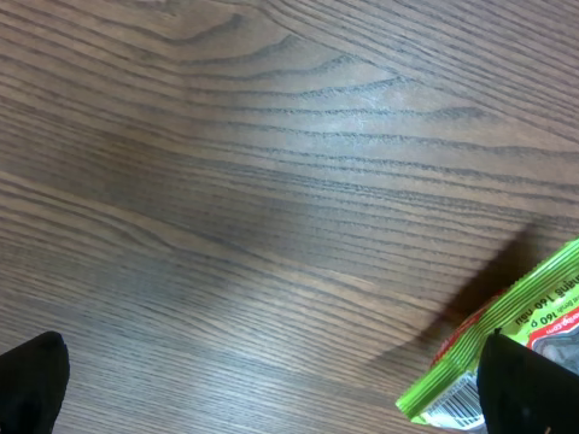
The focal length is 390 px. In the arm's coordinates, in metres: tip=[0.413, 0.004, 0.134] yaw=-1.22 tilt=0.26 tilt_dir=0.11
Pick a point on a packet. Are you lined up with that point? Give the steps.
Packet: at (544, 312)
Where the gripper would land: (252, 226)
Error right in the picture ≈ 0.152 m
Error up in the picture ≈ -0.036 m
Picture right, in the arm's axes = (cos(yaw), sin(yaw)) = (cos(-1.22), sin(-1.22)) = (0.344, -0.939)
Picture up, in the arm's axes = (-sin(yaw), cos(yaw)) = (0.939, 0.344)
Move = error right × picture right + error up × picture up = 0.152 × (0.344, -0.939) + (-0.036) × (0.939, 0.344) = (0.018, -0.155) m
Target = tip + move = (0.413, 0.004) + (0.018, -0.155) = (0.431, -0.151) m
Distance to move = √(0.018² + (-0.155)²) = 0.156 m
Lined up (within 0.02 m)? 0.156 ≥ 0.02, so no
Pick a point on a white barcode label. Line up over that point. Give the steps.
White barcode label: at (444, 410)
Where the gripper would land: (252, 226)
Error right in the picture ≈ 0.099 m
Error up in the picture ≈ -0.087 m
Picture right, in the arm's axes = (cos(yaw), sin(yaw)) = (cos(-1.22), sin(-1.22)) = (0.344, -0.939)
Picture up, in the arm's axes = (-sin(yaw), cos(yaw)) = (0.939, 0.344)
Move = error right × picture right + error up × picture up = 0.099 × (0.344, -0.939) + (-0.087) × (0.939, 0.344) = (-0.048, -0.123) m
Target = tip + move = (0.413, 0.004) + (-0.048, -0.123) = (0.365, -0.119) m
Distance to move = √((-0.048)² + (-0.123)²) = 0.132 m
Lined up before moving (within 0.02 m)? 0.132 ≥ 0.02, so no
